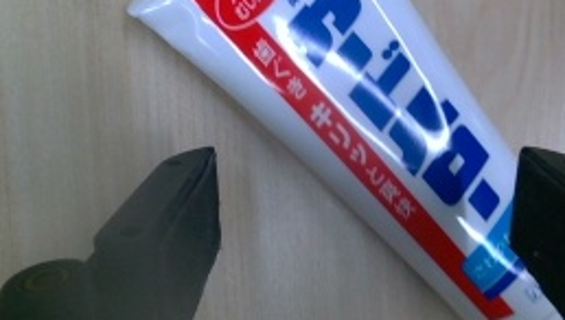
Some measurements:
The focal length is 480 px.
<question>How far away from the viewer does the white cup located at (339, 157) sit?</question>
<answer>no white cup in view</answer>
<question>The spot at pixel (434, 145) from the spot at pixel (386, 36), distance?</question>
<answer>3 centimetres</answer>
